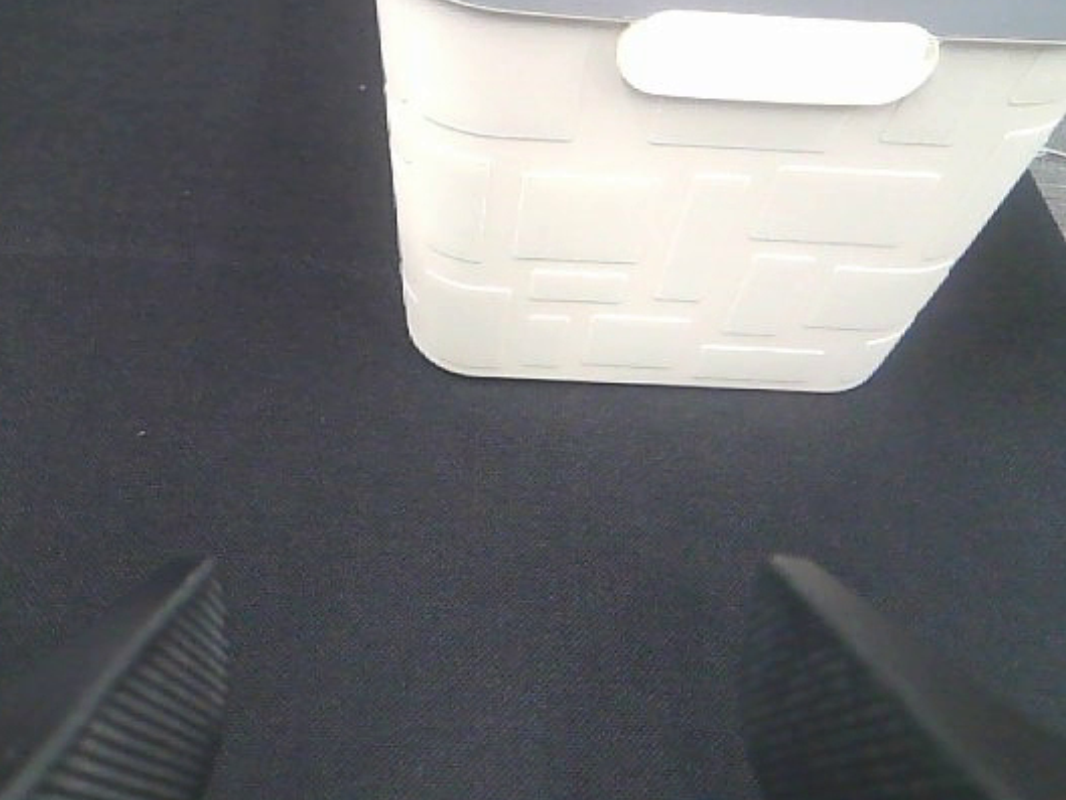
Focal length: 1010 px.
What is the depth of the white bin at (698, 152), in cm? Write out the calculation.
True size ≈ 20.7 cm
Opposite edges: (393, 155), (1034, 155)
Apparent size = 1034 - 393 = 641 px
Depth = focal length × true size / apparent size = 1010 × 20.7 / 641 = 32.6 cm
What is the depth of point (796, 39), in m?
0.284
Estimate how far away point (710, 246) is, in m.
0.363
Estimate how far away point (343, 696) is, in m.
0.356
